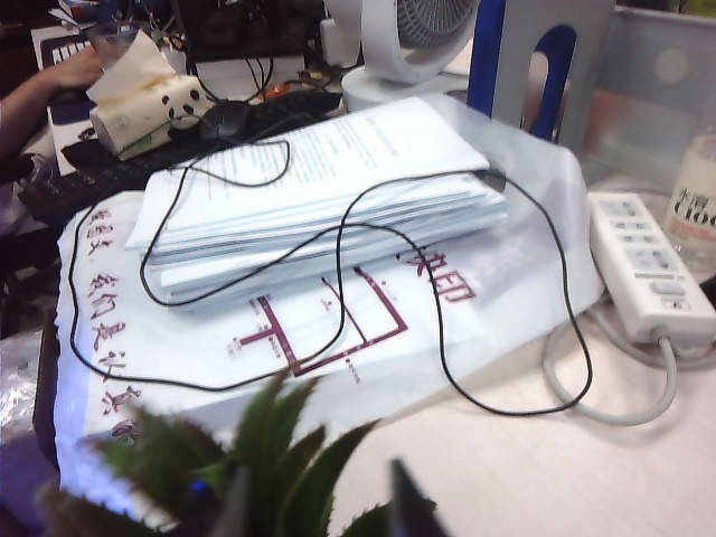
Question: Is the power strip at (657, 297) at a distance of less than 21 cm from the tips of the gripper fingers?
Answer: no

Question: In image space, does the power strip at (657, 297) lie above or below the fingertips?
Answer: above

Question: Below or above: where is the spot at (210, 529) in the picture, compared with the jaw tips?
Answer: below

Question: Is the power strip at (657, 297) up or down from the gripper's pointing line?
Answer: down

